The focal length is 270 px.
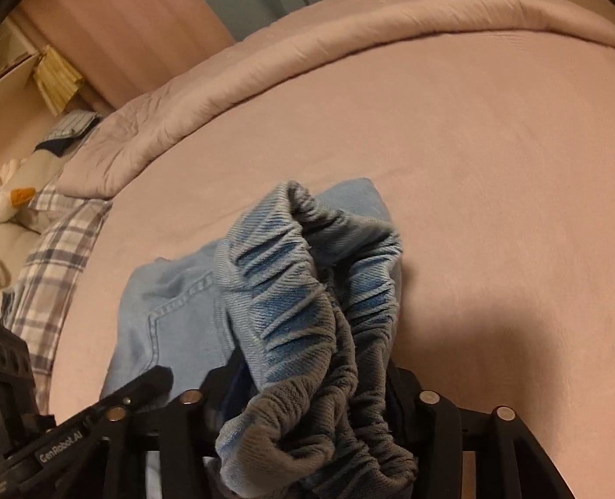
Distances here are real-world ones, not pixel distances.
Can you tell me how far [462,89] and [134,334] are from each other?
1.232ft

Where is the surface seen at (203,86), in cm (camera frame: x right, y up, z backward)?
(-22.2, 35.7, -48.0)

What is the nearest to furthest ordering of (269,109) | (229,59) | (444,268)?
(444,268)
(269,109)
(229,59)

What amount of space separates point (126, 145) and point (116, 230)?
0.441 m

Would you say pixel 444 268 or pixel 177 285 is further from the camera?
pixel 177 285

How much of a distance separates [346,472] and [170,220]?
13.08 inches

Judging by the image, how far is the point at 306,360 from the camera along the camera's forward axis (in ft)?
0.239

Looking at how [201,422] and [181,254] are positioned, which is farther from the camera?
[181,254]

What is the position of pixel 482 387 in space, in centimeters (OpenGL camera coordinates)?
(7.3, -5.6, -8.5)

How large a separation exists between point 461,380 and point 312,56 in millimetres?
490

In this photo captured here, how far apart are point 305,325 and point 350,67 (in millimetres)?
409

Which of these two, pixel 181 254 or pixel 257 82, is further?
pixel 257 82

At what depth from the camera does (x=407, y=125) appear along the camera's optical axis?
0.203m

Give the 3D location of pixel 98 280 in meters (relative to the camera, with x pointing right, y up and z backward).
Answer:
(-0.367, -0.042, -0.373)

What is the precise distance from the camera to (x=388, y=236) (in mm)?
112

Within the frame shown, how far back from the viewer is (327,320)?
79 millimetres

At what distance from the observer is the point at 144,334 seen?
7.19 inches

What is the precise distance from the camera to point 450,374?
0.096 metres

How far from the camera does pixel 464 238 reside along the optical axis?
128 millimetres

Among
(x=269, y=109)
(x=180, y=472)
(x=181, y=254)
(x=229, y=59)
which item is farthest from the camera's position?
(x=229, y=59)

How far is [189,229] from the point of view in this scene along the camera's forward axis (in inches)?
10.66

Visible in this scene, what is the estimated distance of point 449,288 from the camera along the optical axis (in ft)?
0.386

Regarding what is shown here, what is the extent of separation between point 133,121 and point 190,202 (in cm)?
85.5
